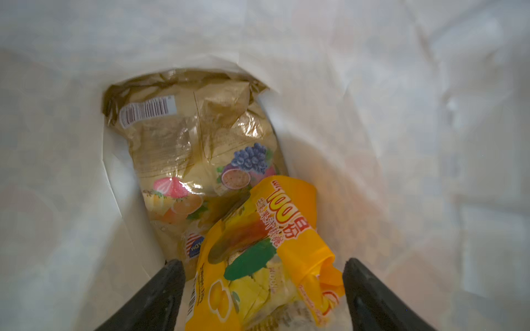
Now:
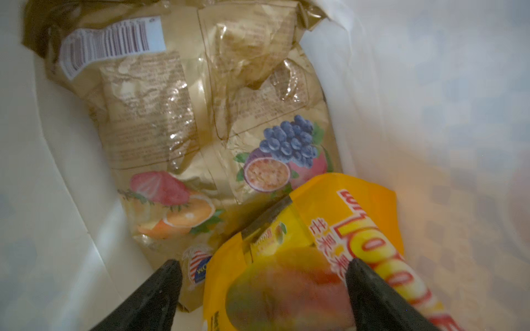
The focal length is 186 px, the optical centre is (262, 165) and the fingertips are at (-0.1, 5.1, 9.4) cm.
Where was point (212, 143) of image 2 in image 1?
[202, 160]
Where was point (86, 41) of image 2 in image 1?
[135, 109]
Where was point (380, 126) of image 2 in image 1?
[302, 147]
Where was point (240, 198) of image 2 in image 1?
[219, 193]
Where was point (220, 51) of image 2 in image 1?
[206, 111]
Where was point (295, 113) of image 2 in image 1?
[254, 141]
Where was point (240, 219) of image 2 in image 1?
[219, 208]
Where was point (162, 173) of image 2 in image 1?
[173, 178]
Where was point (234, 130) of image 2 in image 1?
[215, 152]
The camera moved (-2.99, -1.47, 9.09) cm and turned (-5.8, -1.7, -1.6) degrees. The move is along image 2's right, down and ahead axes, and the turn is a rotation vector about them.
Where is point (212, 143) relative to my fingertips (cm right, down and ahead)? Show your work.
In image 1: (202, 160)
Lens distortion: small
With the camera's turn undone = (202, 160) rotated by (5.8, 1.7, 1.6) degrees = (208, 140)
Shift in x = 208 - 212 = -4 px, too small to triangulate
Depth ≈ 12.3 cm
Right of the camera = (x - centre x) × depth / focal length = (212 - 262) × 12.3 / 186 = -3.3 cm
Down from the camera = (y - centre y) × depth / focal length = (143 - 165) × 12.3 / 186 = -1.5 cm
From the fingertips = (right, down, depth) - fingertips = (-3.3, -1.5, 12.3) - (-0.1, 5.1, 9.4) = (-3.2, -6.6, 2.9) cm
Between the fingers? no
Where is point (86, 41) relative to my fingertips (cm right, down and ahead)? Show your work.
In image 1: (135, 109)
Lens distortion: small
With the camera's turn undone = (135, 109) rotated by (5.8, 1.7, 1.6) degrees = (140, 86)
Shift in x = 140 - 86 = 54 px
Pixels from centre = 140 - 262 = -122 px
Depth = (focal length × move right - pixels from centre × move ahead) / shift = (186 × (-2.99) - (-122) × 9.09) / 54 = (-556.14 - (-1108.98)) / 54 = 552.84 / 54 = 10.2 cm
Right of the camera ≈ -9.7 cm
Down from the camera ≈ -6.4 cm
From the fingertips = (right, down, depth) - fingertips = (-9.7, -6.4, 10.2) - (-0.1, 5.1, 9.4) = (-9.6, -11.5, 0.8) cm
Between the fingers? no
